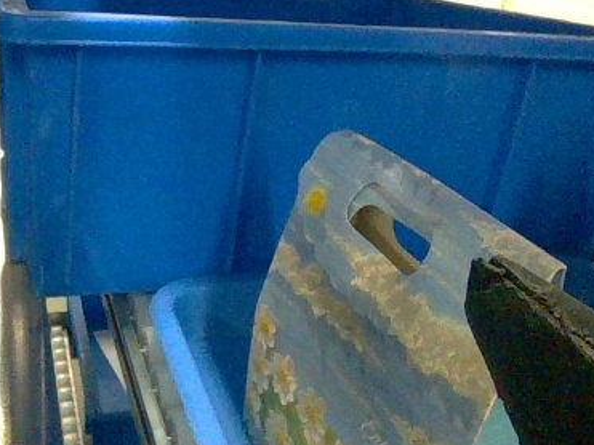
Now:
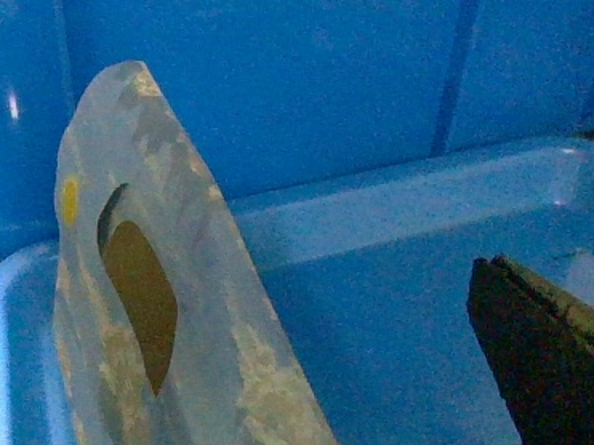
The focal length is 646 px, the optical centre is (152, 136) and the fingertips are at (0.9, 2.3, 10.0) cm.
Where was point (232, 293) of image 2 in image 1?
[470, 216]
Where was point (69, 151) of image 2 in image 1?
[311, 174]
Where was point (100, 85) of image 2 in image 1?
[332, 140]
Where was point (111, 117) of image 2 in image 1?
[348, 154]
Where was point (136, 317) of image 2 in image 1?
[382, 249]
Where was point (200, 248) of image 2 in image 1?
[436, 202]
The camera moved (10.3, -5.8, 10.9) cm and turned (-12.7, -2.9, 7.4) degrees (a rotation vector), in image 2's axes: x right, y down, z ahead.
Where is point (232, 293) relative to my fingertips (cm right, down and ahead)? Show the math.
In image 1: (470, 216)
Lens distortion: small
Corrected for the turn = (470, 216) rotated by (12.7, 2.9, -7.4) degrees = (512, 28)
Parallax in x = 512 - 232 = 280 px
Pixels from centre = 512 - 152 = 360 px
Depth = (focal length * move right - pixels from centre * move ahead) / parallax = (646 * 10.3 - 360 * 10.9) / 280 = (6653.8 - 3924) / 280 = 2729.8 / 280 = 9.7 cm
Right of the camera = (x - centre x) * depth / focal length = (232 - 152) * 9.7 / 646 = 1.2 cm
Down from the camera = (y - centre y) * depth / focal length = (293 - 136) * 9.7 / 646 = 2.4 cm
From the fingertips = (right, down, depth) - fingertips = (1.2, 2.4, 9.7) - (0.9, 2.3, 10.0) = (0.3, 0.1, -0.3) cm
Would closing now pinch that exact spot? yes
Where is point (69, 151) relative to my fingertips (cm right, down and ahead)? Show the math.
In image 1: (311, 174)
Lens distortion: small
Corrected for the turn = (311, 174) rotated by (12.7, 2.9, -7.4) degrees = (343, 6)
Parallax in x = 343 - 69 = 274 px
Pixels from centre = 343 - 152 = 191 px
Depth = (focal length * move right - pixels from centre * move ahead) / parallax = (646 * 10.3 - 191 * 10.9) / 274 = (6653.8 - 2081.9) / 274 = 4571.9 / 274 = 16.7 cm
Right of the camera = (x - centre x) * depth / focal length = (69 - 152) * 16.7 / 646 = -2.1 cm
Down from the camera = (y - centre y) * depth / focal length = (151 - 136) * 16.7 / 646 = 0.4 cm
From the fingertips = (right, down, depth) - fingertips = (-2.1, 0.4, 16.7) - (0.9, 2.3, 10.0) = (-3.0, -1.9, 6.7) cm
Would closing now pinch that exact spot? no
